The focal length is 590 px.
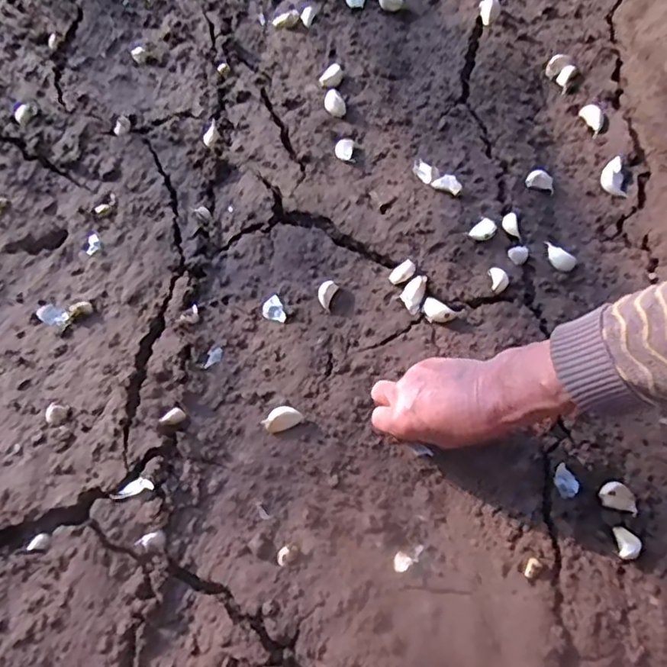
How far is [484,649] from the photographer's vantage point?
45.3 centimetres

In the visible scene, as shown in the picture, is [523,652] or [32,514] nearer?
[523,652]

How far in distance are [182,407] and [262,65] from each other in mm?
488

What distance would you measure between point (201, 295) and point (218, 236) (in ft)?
0.242

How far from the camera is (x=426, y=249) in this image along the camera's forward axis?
0.613 m

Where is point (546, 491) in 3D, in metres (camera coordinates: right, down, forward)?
(0.185, 0.138, 0.513)

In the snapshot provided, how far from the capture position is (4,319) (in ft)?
1.981

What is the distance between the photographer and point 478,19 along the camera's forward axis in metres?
0.785

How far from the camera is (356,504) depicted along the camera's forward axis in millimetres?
520

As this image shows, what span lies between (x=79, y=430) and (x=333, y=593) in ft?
0.870

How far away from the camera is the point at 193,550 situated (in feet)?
1.619

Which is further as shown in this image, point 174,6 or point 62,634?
point 174,6

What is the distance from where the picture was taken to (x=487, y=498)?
51.9cm

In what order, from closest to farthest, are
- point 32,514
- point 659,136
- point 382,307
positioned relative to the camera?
point 32,514
point 382,307
point 659,136

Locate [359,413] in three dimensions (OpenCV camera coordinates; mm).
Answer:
(25, 74, 551)

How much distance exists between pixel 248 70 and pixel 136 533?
0.590m

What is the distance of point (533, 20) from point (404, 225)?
1.261 ft

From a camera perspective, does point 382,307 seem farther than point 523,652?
Yes

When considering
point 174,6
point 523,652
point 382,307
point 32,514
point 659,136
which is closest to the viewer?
point 523,652

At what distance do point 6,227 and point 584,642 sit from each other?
2.246ft

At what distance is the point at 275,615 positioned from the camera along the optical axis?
18.19 inches

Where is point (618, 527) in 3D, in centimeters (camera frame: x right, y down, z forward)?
(24.5, 16.7, 50.7)

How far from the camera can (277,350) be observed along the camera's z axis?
1.905 ft
